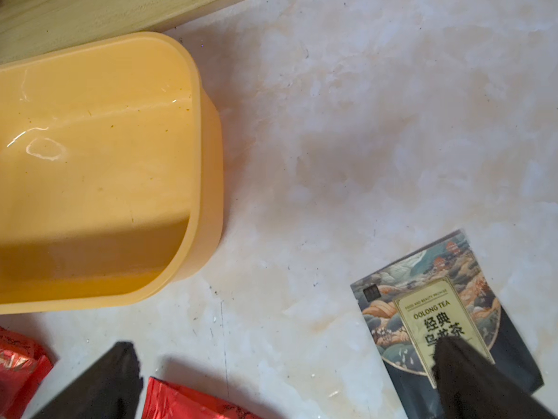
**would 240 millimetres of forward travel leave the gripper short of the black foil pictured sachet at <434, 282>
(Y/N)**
N

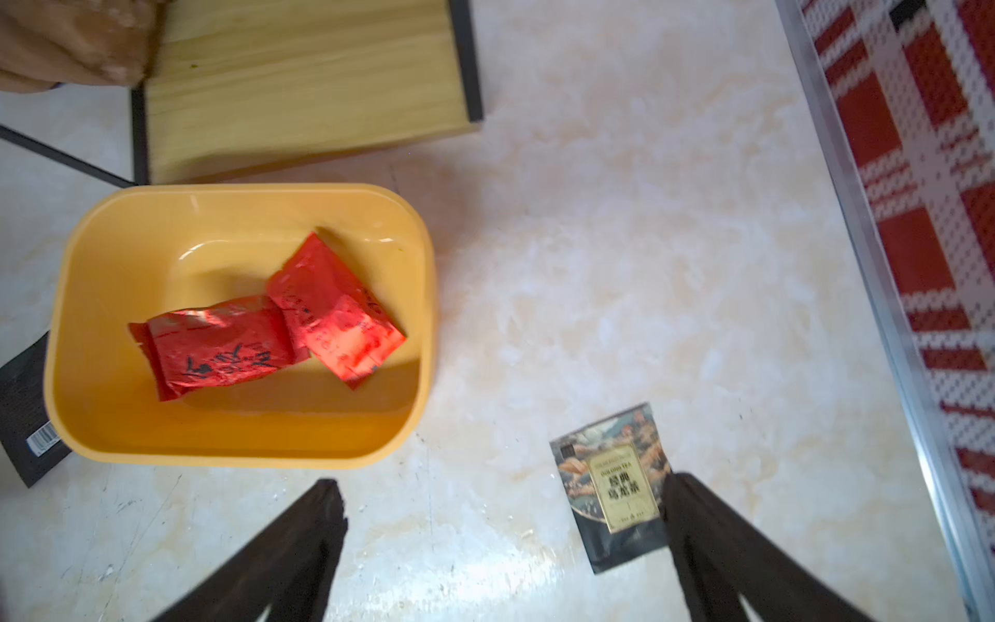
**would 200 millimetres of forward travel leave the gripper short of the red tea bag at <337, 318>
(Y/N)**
N

